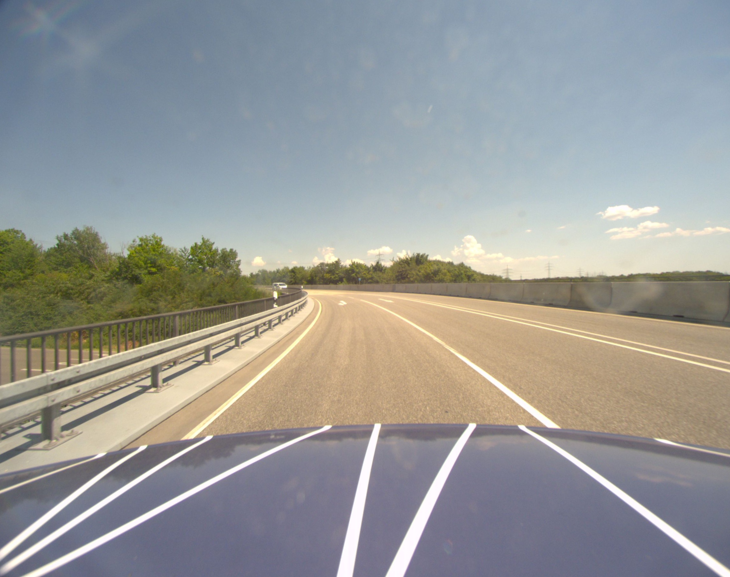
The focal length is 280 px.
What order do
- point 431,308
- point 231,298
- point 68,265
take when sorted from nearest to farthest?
1. point 431,308
2. point 231,298
3. point 68,265

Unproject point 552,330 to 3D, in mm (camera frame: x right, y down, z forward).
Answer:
(5788, 1290, 8343)

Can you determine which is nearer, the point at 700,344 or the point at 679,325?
the point at 700,344

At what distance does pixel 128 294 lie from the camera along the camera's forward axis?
4534cm

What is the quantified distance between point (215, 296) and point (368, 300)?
30.5 meters

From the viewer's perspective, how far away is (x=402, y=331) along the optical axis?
964cm

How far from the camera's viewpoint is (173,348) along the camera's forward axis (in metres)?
5.25

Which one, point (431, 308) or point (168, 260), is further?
point (168, 260)

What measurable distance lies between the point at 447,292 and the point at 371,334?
62.7 ft

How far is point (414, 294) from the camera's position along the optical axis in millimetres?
31447

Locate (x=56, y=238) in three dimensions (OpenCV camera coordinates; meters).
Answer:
(-62.75, -10.25, 60.32)

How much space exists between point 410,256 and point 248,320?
4894 centimetres

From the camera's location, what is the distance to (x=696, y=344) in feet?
19.7

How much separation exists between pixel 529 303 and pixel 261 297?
4002cm

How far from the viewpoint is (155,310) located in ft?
140

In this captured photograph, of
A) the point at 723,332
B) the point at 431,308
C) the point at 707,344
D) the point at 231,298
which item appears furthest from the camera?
the point at 231,298

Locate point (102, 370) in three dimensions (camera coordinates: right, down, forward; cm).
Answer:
(-344, 107, 389)

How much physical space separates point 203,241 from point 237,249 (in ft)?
35.1

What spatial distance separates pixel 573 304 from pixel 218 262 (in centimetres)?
5744

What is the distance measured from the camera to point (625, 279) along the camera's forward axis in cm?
1307

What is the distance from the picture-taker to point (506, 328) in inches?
354

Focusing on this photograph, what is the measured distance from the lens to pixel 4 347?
36099 millimetres

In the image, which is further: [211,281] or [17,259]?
[17,259]
